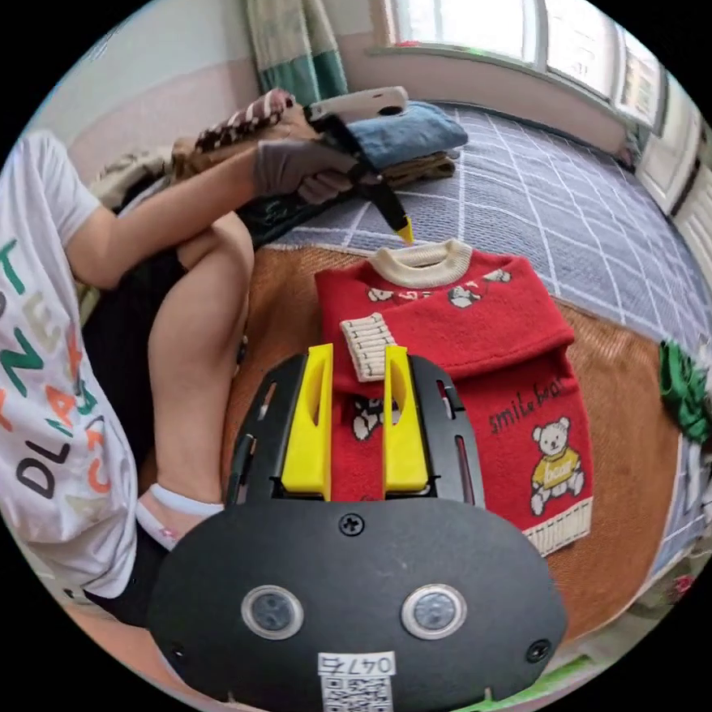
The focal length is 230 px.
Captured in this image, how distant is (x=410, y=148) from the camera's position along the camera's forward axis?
0.381m

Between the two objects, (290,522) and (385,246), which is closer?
(290,522)

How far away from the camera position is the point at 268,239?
0.434 meters

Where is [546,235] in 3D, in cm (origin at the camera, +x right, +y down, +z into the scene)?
(46.4, -29.6, 38.9)

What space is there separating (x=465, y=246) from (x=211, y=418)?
0.498 m

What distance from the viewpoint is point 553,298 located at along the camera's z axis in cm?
32.8

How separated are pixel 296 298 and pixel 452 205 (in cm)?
41.8

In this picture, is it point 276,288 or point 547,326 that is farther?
point 276,288

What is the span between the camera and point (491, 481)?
235mm

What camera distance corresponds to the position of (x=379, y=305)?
0.335 metres

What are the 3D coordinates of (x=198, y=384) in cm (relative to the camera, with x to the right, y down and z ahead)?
(-22.4, 4.1, 28.0)

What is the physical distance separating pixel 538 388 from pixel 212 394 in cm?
48.4

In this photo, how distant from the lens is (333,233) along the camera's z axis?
42.8 centimetres

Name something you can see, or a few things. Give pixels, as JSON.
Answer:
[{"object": "red sweater", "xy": [465, 337]}, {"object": "orange mat", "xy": [618, 476]}]

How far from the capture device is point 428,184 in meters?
0.480

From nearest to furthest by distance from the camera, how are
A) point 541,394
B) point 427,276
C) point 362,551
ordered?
point 362,551
point 541,394
point 427,276

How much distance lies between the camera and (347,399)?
0.292m

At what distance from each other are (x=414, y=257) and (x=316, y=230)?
0.221m
